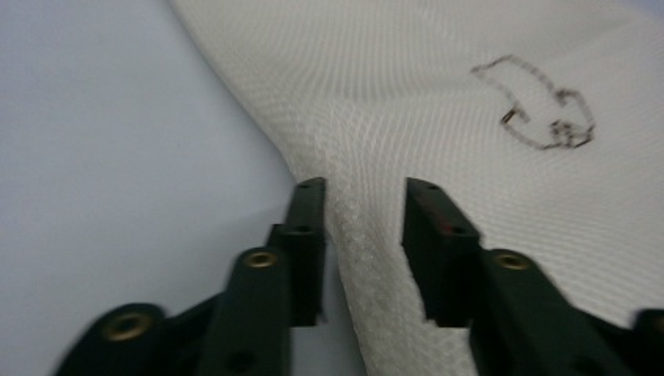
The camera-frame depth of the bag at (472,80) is 0.188m.
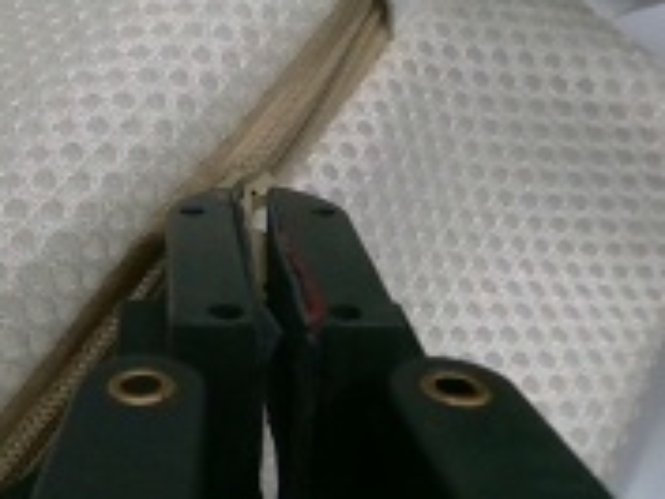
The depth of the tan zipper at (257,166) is 0.115m.
